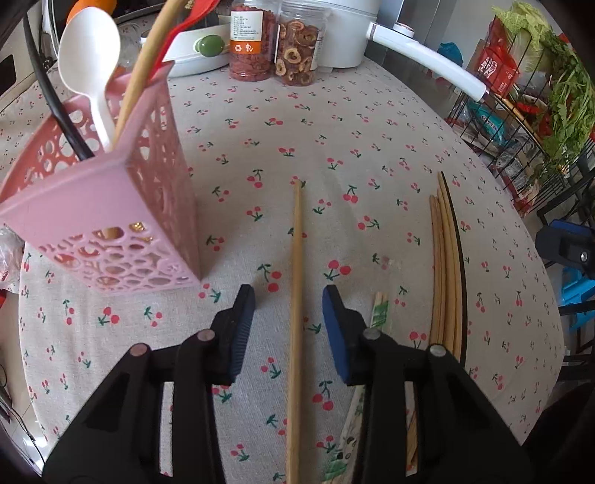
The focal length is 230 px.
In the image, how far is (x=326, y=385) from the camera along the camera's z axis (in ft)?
0.341

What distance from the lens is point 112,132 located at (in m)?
0.067

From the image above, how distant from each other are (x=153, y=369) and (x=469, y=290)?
213 mm

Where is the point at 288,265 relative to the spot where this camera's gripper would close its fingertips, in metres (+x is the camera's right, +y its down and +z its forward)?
(0.001, -0.016, 0.007)

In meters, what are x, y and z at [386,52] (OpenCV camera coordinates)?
(0.248, -0.455, 0.398)

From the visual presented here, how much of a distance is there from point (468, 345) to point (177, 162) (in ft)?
0.747

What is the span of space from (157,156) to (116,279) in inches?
2.87

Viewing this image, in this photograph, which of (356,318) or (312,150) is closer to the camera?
(356,318)

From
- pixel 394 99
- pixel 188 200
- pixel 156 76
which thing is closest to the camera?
pixel 156 76

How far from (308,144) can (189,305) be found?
163 mm

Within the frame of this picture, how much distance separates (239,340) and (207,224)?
86 mm

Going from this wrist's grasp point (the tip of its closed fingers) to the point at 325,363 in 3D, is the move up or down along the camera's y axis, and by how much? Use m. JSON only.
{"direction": "down", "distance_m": 0.037}

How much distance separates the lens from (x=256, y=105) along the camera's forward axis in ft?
0.713

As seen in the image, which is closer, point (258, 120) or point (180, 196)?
point (180, 196)

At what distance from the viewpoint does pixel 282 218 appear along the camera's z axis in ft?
0.505

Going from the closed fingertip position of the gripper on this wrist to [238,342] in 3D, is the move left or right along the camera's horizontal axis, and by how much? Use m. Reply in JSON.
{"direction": "left", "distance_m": 0.019}

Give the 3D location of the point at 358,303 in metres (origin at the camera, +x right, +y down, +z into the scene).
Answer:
(0.043, 0.042, 0.130)

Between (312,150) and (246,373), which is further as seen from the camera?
(312,150)

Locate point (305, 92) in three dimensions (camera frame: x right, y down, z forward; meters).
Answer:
(0.022, -0.177, 0.246)

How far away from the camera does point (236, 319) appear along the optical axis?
88 millimetres

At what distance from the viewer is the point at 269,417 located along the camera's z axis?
0.092m

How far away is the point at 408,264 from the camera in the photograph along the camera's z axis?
14.7 centimetres

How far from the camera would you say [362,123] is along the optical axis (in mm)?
228

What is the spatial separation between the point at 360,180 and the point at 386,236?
0.055 metres

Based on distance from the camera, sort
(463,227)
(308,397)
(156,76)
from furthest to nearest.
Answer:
(463,227) → (308,397) → (156,76)

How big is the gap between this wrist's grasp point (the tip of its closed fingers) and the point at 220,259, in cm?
4.5

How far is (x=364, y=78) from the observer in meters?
0.306
